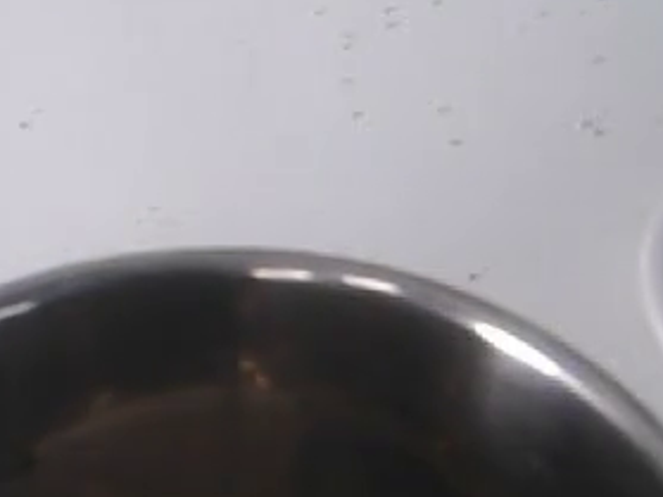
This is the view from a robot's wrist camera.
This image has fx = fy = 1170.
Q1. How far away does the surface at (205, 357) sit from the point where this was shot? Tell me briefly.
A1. Estimated at 0.100 m.

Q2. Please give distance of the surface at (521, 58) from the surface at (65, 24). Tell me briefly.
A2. I'd say 0.109 m.

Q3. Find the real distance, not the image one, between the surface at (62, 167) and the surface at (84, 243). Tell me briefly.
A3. About 0.021 m apart.

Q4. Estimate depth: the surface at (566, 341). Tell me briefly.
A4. Maybe 0.249 m.

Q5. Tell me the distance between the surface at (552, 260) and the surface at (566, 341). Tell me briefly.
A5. Roughly 0.019 m.

